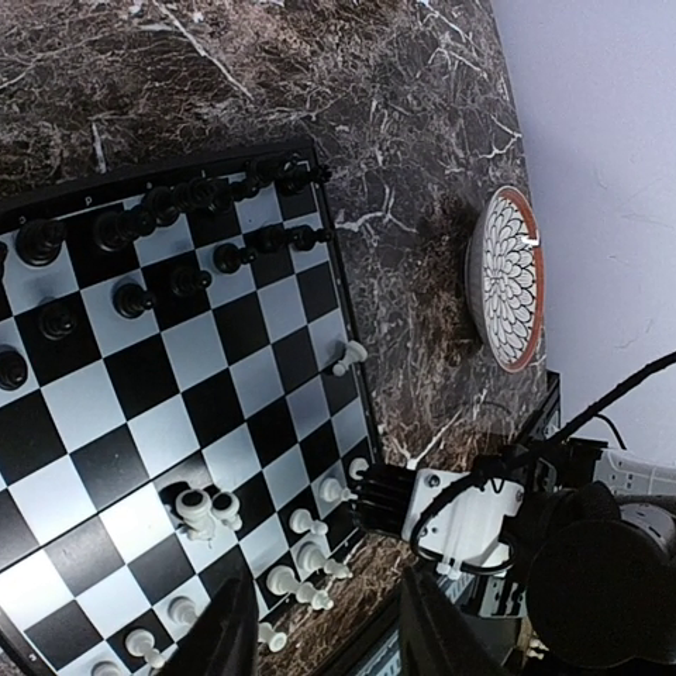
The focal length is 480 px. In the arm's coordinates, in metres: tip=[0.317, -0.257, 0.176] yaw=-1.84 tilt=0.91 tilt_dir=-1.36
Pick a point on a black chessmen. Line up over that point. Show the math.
Black chessmen: at (40, 238)
Spot straight below the gripper: (76, 459)
Error right in the picture ≈ -0.016 m
Error up in the picture ≈ 0.092 m
Picture right, in the arm's axes = (cos(yaw), sin(yaw)) = (cos(-1.84), sin(-1.84)) = (-0.266, -0.964)
Picture up, in the arm's axes = (-sin(yaw), cos(yaw)) = (0.964, -0.266)
Move = error right · picture right + error up · picture up = -0.016 · (-0.266, -0.964) + 0.092 · (0.964, -0.266) = (0.093, -0.009) m
Goal = tip + move = (0.317, -0.257) + (0.093, -0.009) = (0.410, -0.266) m
Distance to move = √(0.093² + (-0.009)²) = 0.093 m
Already lined up (within 0.02 m)? 0.093 ≥ 0.02, so no
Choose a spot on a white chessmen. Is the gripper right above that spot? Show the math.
White chessmen: at (355, 352)
Spot straight below the gripper: (76, 459)
Error right in the picture ≈ 0.177 m
Error up in the picture ≈ 0.036 m
Picture right, in the arm's axes = (cos(yaw), sin(yaw)) = (cos(-1.84), sin(-1.84)) = (-0.266, -0.964)
Picture up, in the arm's axes = (-sin(yaw), cos(yaw)) = (0.964, -0.266)
Move = error right · picture right + error up · picture up = 0.177 · (-0.266, -0.964) + 0.036 · (0.964, -0.266) = (-0.012, -0.180) m
Goal = tip + move = (0.317, -0.257) + (-0.012, -0.180) = (0.305, -0.437) m
Distance to move = √((-0.012)² + (-0.180)²) = 0.180 m
Lined up (within 0.02 m)? 0.180 ≥ 0.02, so no
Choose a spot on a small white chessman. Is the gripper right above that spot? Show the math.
Small white chessman: at (311, 559)
Spot straight below the gripper: (76, 459)
Error right in the picture ≈ 0.140 m
Error up in the picture ≈ -0.096 m
Picture right, in the arm's axes = (cos(yaw), sin(yaw)) = (cos(-1.84), sin(-1.84)) = (-0.266, -0.964)
Picture up, in the arm's axes = (-sin(yaw), cos(yaw)) = (0.964, -0.266)
Move = error right · picture right + error up · picture up = 0.140 · (-0.266, -0.964) + (-0.096) · (0.964, -0.266) = (-0.130, -0.109) m
Goal = tip + move = (0.317, -0.257) + (-0.130, -0.109) = (0.187, -0.366) m
Distance to move = √((-0.130)² + (-0.109)²) = 0.170 m
Lined up (within 0.02 m)? 0.170 ≥ 0.02, so no
